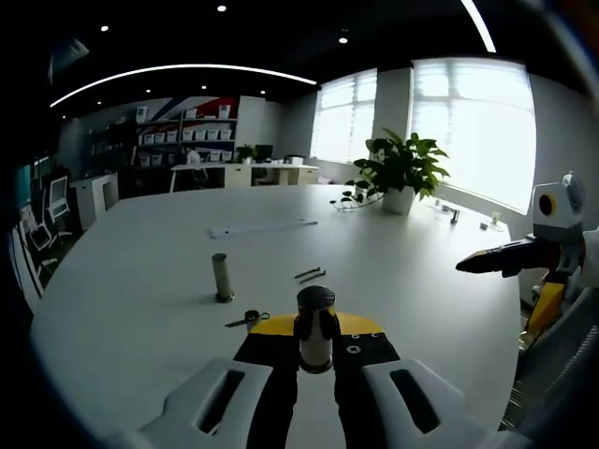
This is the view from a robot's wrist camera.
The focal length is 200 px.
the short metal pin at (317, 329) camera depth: 9.5 centimeters
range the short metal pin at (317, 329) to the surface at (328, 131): 429.8 centimeters
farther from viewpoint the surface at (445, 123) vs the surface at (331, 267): the surface at (445, 123)
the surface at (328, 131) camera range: 383.4 centimeters
